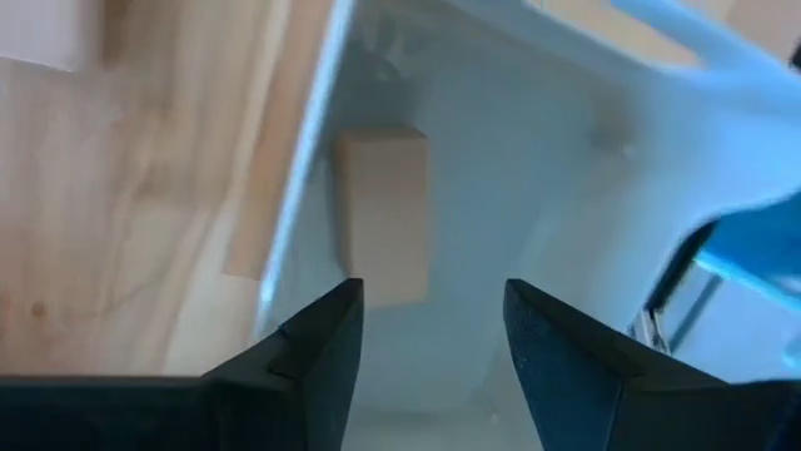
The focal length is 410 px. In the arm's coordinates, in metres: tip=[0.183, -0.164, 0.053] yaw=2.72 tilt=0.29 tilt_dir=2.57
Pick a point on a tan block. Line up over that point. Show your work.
Tan block: at (383, 217)
Spot straight below the gripper: (396, 237)
Gap right in the picture ≈ -0.005 m
Gap up in the picture ≈ 0.008 m
Picture right, in the arm's axes = (cos(yaw), sin(yaw)) = (cos(2.72), sin(2.72)) = (-0.912, 0.409)
Picture up, in the arm's axes = (-sin(yaw), cos(yaw)) = (-0.409, -0.912)
Move = gap right × picture right + gap up × picture up = -0.005 × (-0.912, 0.409) + 0.008 × (-0.409, -0.912) = (0.001, -0.009) m
New position = tip + move = (0.183, -0.164) + (0.001, -0.009) = (0.184, -0.173) m
Distance to move = √(0.001² + (-0.009)²) = 0.009 m
Lined up before moving (within 0.02 m)? 0.009 < 0.02, so yes
